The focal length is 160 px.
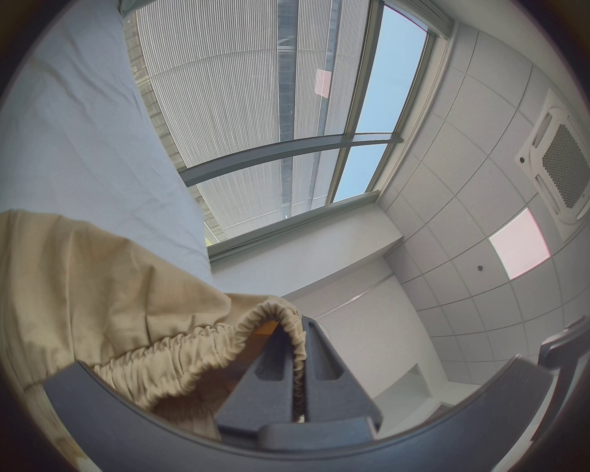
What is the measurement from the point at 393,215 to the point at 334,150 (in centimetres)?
154.0

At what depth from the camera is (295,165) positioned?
151.5 cm

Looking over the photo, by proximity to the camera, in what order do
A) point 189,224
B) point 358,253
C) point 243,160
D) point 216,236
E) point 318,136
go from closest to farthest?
1. point 189,224
2. point 243,160
3. point 318,136
4. point 216,236
5. point 358,253

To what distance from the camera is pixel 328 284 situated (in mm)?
2518

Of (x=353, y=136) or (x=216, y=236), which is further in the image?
(x=216, y=236)

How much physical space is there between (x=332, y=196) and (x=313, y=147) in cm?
92.0

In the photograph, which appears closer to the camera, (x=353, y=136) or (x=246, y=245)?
(x=353, y=136)

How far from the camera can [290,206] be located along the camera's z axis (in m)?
1.98

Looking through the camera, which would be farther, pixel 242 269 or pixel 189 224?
pixel 242 269

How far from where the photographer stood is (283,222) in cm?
199.0

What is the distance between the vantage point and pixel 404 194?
2.00m

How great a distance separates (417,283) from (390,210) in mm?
1328

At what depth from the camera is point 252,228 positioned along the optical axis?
1982 mm

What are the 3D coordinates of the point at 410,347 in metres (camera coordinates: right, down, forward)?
(2.071, 1.989, 2.084)

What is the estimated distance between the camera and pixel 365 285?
2.58 m

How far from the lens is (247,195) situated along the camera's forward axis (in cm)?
154.6

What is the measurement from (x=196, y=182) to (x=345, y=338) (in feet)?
9.23

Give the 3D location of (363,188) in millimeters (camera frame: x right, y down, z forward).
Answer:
(1139, -793, 2437)

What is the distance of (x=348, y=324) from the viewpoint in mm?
2289

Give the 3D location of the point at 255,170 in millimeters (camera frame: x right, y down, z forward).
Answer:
(-355, -597, 1348)

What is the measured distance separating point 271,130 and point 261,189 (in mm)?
586

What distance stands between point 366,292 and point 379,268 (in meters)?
0.56

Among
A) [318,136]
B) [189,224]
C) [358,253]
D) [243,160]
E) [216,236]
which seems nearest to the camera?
[189,224]
